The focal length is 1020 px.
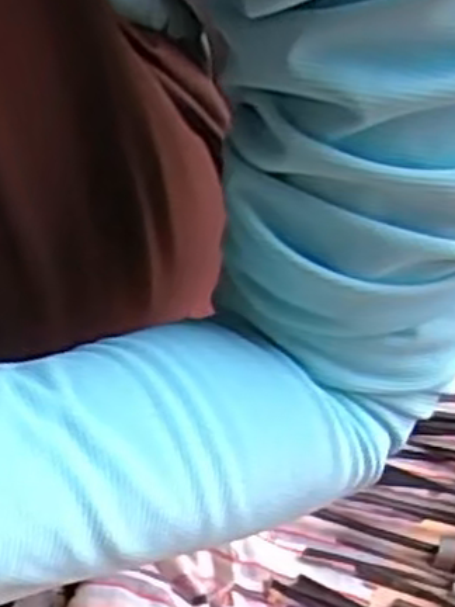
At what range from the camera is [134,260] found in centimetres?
33.6

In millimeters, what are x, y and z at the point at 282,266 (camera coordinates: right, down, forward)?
(14, -9, 264)

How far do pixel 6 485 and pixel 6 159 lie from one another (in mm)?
81

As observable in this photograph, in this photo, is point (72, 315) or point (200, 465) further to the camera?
point (72, 315)

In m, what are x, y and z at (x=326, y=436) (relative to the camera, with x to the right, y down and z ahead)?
(0.027, 0.036, 0.277)

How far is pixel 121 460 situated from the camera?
0.792 feet

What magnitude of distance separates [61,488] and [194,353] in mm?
58

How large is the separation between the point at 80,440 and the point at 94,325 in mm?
108

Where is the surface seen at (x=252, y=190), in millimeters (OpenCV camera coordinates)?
(6, -28, 262)

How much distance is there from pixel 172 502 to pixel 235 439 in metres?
0.025

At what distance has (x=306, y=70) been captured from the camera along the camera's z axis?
0.773 feet

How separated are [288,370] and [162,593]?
6.49 inches

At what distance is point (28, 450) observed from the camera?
0.743ft

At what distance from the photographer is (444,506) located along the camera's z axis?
1.674ft

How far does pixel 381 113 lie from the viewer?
9.23 inches

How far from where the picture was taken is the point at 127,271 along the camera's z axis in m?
0.337

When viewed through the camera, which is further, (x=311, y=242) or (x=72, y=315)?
(x=72, y=315)

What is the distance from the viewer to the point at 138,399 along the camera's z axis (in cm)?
25.2

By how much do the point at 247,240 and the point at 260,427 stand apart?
0.159 feet

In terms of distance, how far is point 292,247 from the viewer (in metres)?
0.261

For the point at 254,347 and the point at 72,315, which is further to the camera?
the point at 72,315
